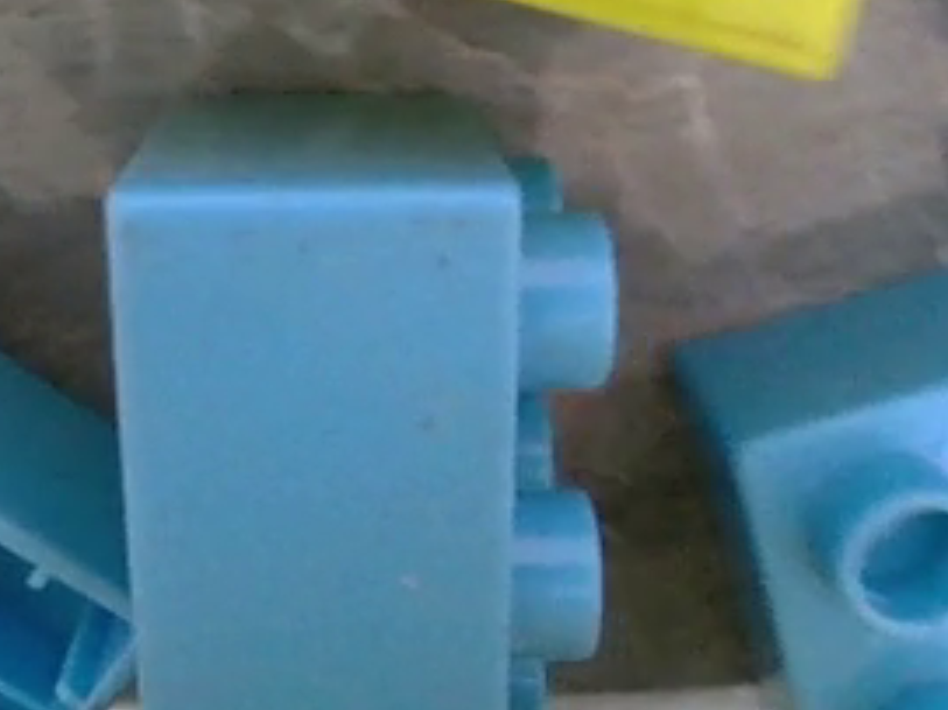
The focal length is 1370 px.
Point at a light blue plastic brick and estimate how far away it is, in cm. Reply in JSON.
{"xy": [316, 477], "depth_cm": 6.5}
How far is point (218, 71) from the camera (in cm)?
9.2
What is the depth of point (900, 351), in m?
0.086
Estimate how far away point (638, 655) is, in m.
0.106
